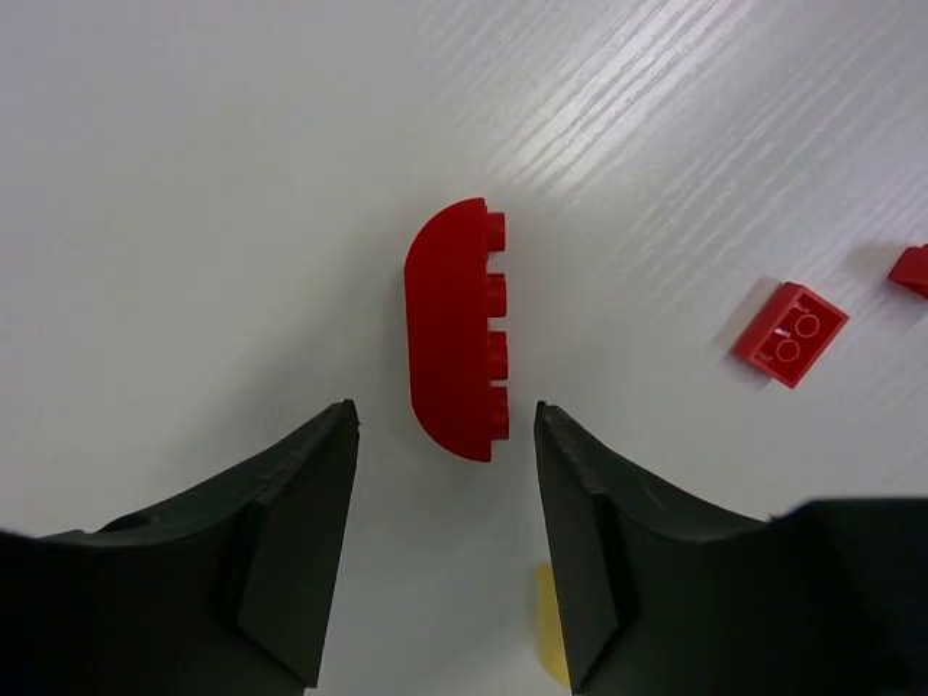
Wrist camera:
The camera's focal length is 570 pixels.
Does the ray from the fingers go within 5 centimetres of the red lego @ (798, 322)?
No.
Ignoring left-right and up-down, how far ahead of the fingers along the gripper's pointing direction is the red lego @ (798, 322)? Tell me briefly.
2 centimetres.
